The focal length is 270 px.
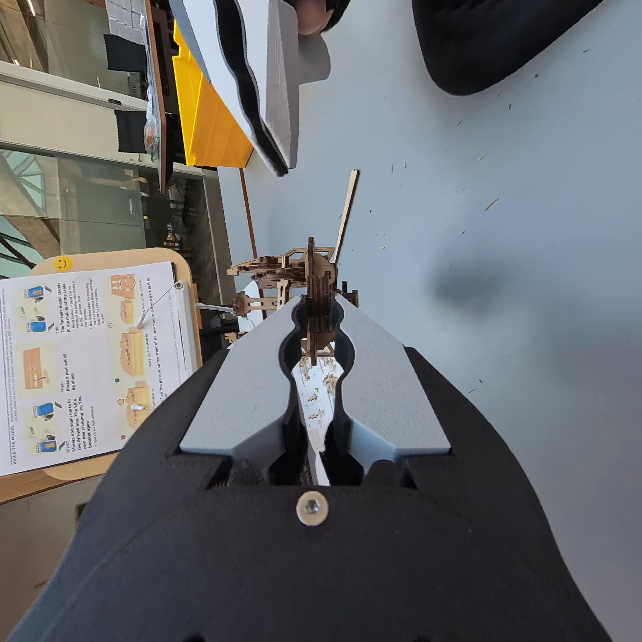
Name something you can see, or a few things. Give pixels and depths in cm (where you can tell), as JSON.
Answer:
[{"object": "wooden model", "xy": [305, 285]}, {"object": "thin wooden stick", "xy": [345, 212], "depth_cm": 27.7}, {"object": "instruction sheet", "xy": [87, 357], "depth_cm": 41.2}]

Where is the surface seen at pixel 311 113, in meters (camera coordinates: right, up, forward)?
(-0.012, 0.245, 0.319)

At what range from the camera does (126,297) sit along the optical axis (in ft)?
1.422

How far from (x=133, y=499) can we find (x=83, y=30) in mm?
6492

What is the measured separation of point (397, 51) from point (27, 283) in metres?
0.564

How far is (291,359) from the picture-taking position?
0.346 feet

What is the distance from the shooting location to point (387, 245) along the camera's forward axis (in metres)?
0.240

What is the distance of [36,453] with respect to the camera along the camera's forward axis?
38.5 centimetres

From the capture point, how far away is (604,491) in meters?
0.135

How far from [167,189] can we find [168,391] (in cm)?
563.8

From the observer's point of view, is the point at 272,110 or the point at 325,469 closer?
the point at 272,110

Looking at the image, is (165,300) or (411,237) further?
(165,300)

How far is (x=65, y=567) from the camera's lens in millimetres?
47

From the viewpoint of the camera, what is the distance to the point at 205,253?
4741 millimetres

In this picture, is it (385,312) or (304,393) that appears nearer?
(385,312)

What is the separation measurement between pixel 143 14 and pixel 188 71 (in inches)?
102.71

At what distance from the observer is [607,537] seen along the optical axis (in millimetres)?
136

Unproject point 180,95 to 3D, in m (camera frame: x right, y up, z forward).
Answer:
(-0.255, 0.410, 0.489)
